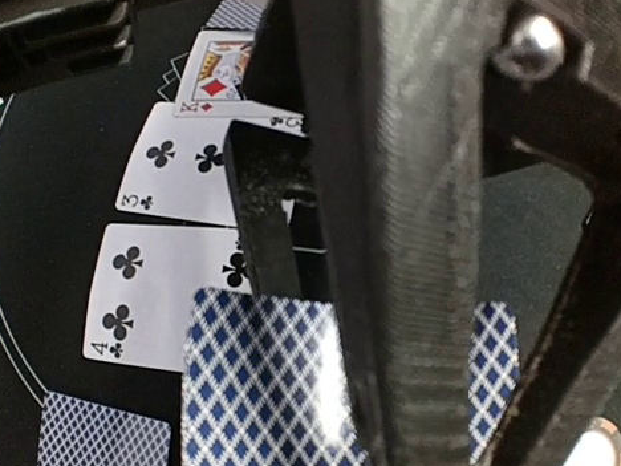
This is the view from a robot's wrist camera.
Of pixel (247,452) and the king seen at (226,63), the shallower in depth is pixel (247,452).
Comparing pixel (102,400) and pixel (15,72), the smaller distance from the camera belongs to pixel (15,72).
Of the two, pixel (43,304) and pixel (262,53), the one nearest the camera is pixel (262,53).
